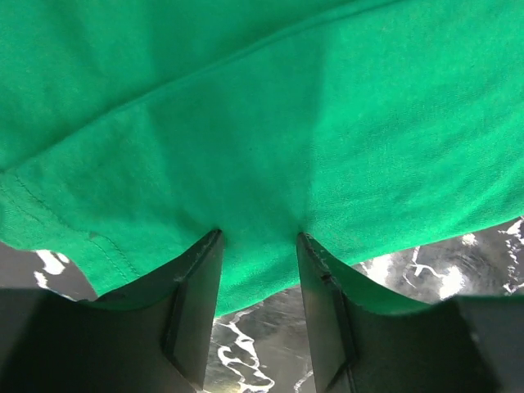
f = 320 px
**Question:** How far is it, along the gripper's heading, from the fingertips to the green cloth located at (262, 123) (cm)? Return JSON.
**Answer:** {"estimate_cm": 1.9}

**Question:** Is the arm lined up on the green cloth located at (262, 123), give or take 2.2 cm? Return JSON.
**Answer:** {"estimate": false}

